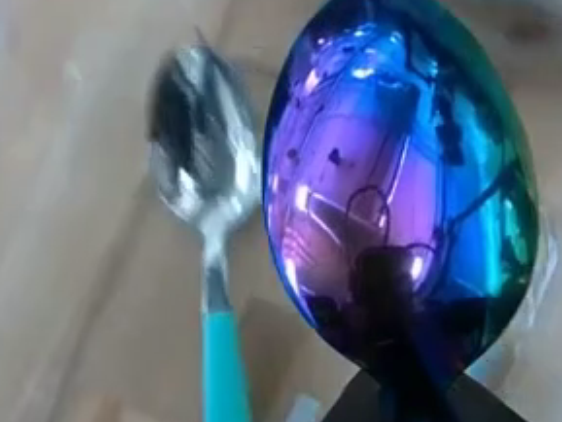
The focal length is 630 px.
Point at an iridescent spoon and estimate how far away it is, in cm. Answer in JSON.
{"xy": [399, 187], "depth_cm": 8.9}
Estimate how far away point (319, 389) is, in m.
0.218
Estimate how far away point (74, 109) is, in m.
0.222
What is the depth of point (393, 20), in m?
0.097
